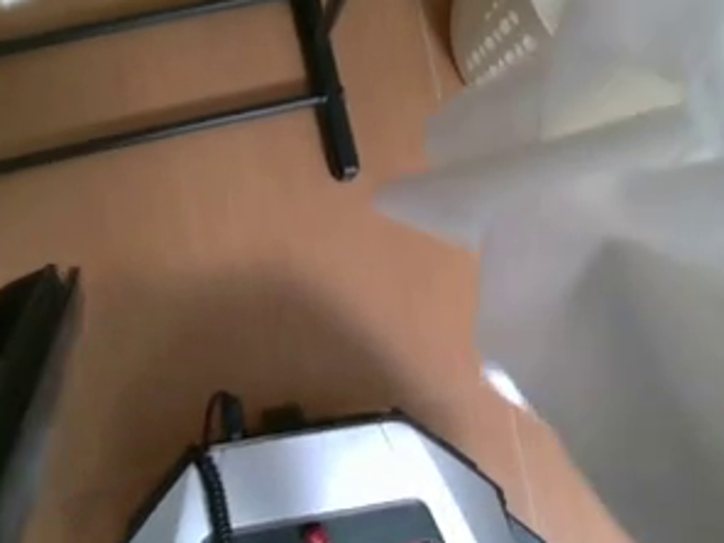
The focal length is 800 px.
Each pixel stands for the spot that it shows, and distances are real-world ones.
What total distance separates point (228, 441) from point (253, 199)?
15.65 inches

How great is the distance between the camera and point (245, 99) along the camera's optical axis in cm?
114.9

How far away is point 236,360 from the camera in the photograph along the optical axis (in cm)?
111.0

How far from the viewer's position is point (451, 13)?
3.913 ft

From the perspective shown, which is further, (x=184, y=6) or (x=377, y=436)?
(x=184, y=6)

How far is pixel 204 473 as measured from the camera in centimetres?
85.0

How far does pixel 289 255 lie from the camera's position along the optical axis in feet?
3.753

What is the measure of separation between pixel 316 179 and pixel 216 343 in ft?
0.906

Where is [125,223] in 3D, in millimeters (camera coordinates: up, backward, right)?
(68, -1097, -333)

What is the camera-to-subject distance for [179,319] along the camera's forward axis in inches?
43.26

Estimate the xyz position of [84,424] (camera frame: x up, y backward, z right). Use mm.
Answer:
(-208, -1054, -382)

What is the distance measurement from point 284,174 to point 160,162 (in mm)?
178

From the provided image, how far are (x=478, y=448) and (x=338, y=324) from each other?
0.899ft

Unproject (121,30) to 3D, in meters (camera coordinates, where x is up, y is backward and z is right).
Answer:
(0.339, -1.110, -0.340)

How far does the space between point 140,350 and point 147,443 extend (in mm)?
129

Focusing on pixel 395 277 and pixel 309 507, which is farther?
pixel 395 277

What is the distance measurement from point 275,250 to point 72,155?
12.25 inches

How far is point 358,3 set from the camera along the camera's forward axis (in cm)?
119.7

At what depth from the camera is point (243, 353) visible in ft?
3.654

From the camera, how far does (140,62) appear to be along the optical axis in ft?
3.677
